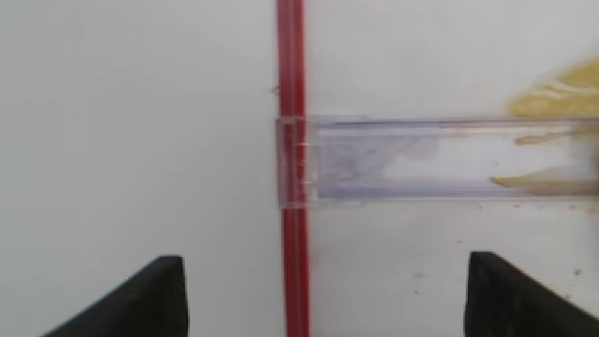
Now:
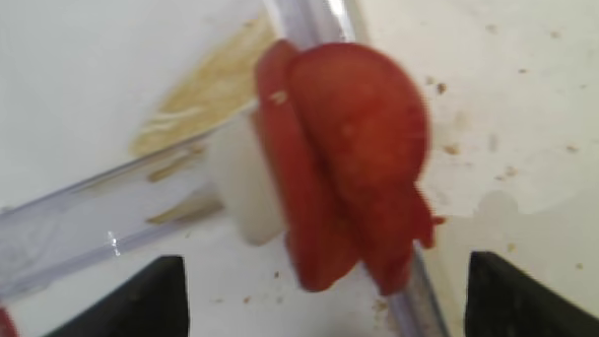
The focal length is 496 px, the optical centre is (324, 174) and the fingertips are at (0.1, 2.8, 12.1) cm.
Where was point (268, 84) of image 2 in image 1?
out of view
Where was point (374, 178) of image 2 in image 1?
out of view
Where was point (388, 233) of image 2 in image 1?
out of view
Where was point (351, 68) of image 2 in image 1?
out of view
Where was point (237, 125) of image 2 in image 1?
out of view
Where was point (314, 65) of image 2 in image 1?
out of view
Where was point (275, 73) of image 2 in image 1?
out of view
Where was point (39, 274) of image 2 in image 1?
[360, 191]
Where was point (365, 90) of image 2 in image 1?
out of view
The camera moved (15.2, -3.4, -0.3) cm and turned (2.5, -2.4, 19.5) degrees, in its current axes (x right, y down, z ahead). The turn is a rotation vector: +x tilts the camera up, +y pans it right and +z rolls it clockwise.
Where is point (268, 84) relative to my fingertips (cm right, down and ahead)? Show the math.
Match in image 1: out of view, so can't triangulate
Depth by eye ≈ 15.2 cm
Right of the camera = (x − centre x) × depth ÷ focal length = (268 − 324) × 15.2 ÷ 496 = -1.7 cm
Down from the camera = (y − centre y) × depth ÷ focal length = (84 − 174) × 15.2 ÷ 496 = -2.8 cm
Offset = (right, down, depth) − fingertips = (-1.7, -2.8, 15.2) − (0.1, 2.8, 12.1) = (-1.8, -5.6, 3.1) cm
Would closing now pinch that exact spot? no
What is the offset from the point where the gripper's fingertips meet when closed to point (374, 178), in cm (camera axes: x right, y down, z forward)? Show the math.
Match in image 1: out of view, so can't triangulate
Depth by eye ≈ 15.9 cm
Right of the camera = (x − centre x) × depth ÷ focal length = (374 − 324) × 15.9 ÷ 496 = 1.6 cm
Down from the camera = (y − centre y) × depth ÷ focal length = (178 − 174) × 15.9 ÷ 496 = 0.1 cm
Offset = (right, down, depth) − fingertips = (1.6, 0.1, 15.9) − (0.1, 2.8, 12.1) = (1.5, -2.7, 3.8) cm
Would closing now pinch that exact spot? no
